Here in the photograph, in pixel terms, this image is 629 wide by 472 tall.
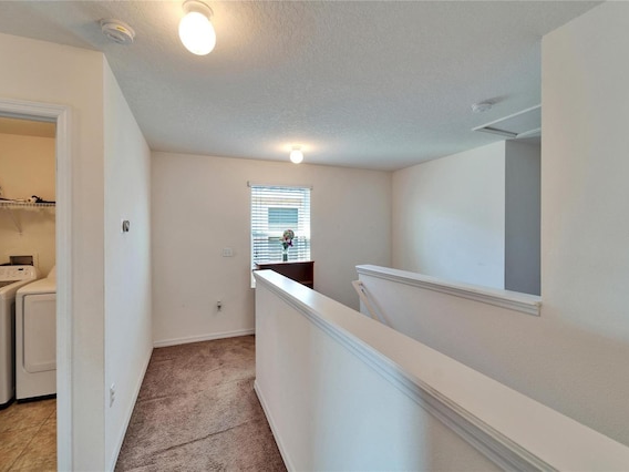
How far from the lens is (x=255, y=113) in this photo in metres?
2.40

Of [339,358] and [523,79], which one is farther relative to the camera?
[523,79]

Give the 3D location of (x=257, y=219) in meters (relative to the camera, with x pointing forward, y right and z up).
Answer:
(4.09, -0.82, 0.23)

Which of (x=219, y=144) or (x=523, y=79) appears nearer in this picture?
(x=523, y=79)

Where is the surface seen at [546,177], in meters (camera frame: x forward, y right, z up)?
(1.51, 1.24, 0.31)

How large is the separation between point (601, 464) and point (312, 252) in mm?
3942

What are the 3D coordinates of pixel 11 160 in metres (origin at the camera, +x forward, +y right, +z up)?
(2.82, -3.02, 0.76)

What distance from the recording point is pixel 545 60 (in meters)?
1.51

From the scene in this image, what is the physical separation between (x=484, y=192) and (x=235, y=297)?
348 cm

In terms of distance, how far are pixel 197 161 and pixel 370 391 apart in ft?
11.7

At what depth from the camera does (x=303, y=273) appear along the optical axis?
13.6 feet

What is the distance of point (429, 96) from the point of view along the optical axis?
7.05 feet

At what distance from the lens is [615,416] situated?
123 cm

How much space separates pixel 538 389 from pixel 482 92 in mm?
1969

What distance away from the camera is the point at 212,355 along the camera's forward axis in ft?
10.7

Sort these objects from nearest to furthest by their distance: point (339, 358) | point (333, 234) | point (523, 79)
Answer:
1. point (339, 358)
2. point (523, 79)
3. point (333, 234)

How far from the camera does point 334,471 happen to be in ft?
3.85

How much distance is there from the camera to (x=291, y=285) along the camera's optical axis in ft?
6.46

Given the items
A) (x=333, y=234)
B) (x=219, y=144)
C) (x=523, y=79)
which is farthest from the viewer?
(x=333, y=234)

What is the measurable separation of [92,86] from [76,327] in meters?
1.33

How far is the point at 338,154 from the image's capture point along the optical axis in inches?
149

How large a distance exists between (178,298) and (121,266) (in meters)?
1.80

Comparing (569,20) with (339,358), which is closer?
(339,358)
